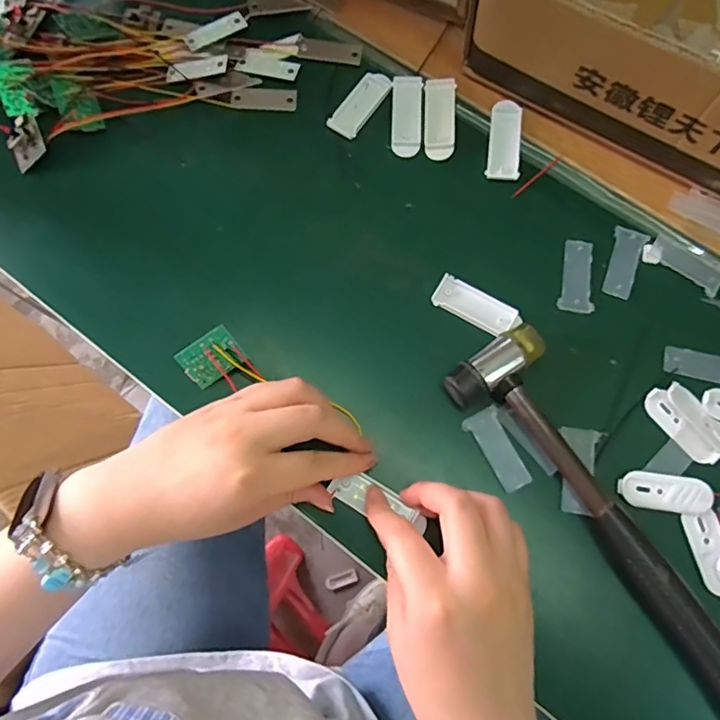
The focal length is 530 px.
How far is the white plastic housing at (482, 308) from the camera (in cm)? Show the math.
Edge pixels: (437, 286), (515, 327)
Actual size ≈ 5.5 cm
Size in the image = √((515 - 437)² + (327 - 286)²) = 88 px
Distance = focal length × actual size / size in the image = 530 × 5.5 / 88 = 33.1 cm
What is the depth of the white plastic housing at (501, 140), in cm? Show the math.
Edge pixels: (505, 99), (502, 181)
Actual size ≈ 5.4 cm
Size in the image = √((505 - 502)² + (181 - 99)²) = 82 px
Distance = focal length × actual size / size in the image = 530 × 5.4 / 82 = 34.9 cm
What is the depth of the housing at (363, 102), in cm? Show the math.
Edge pixels: (383, 74), (337, 134)
Actual size ≈ 5.1 cm
Size in the image = √((383 - 337)² + (134 - 74)²) = 76 px
Distance = focal length × actual size / size in the image = 530 × 5.1 / 76 = 35.6 cm
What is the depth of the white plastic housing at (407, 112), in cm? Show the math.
Edge pixels: (408, 76), (405, 158)
Actual size ≈ 5.6 cm
Size in the image = √((408 - 405)² + (158 - 76)²) = 82 px
Distance = focal length × actual size / size in the image = 530 × 5.6 / 82 = 36.2 cm
